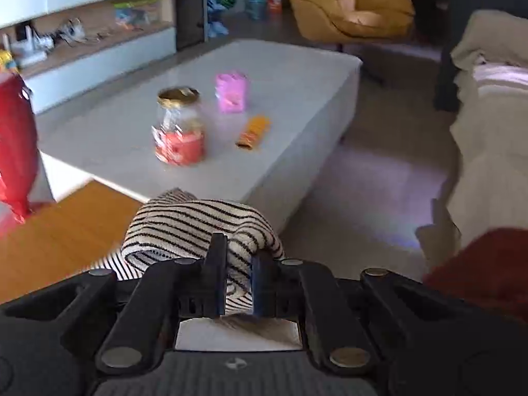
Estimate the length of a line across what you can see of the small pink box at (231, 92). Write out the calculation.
Physical size ≈ 10.9 cm
Endpoints: (231, 71), (231, 112)
Size in pixels = 112 - 71 = 41 px
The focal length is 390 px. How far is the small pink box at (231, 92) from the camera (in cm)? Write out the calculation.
Distance = focal length × physical size / size in pixels = 390 × 10.9 / 41 = 103.7 cm
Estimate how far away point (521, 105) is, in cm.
100.1
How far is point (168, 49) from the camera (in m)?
2.78
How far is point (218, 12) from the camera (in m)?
3.22
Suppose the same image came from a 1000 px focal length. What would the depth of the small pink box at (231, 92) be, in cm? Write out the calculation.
Distance = focal length × physical size / size in pixels = 1000 × 10.9 / 41 = 265.9 cm
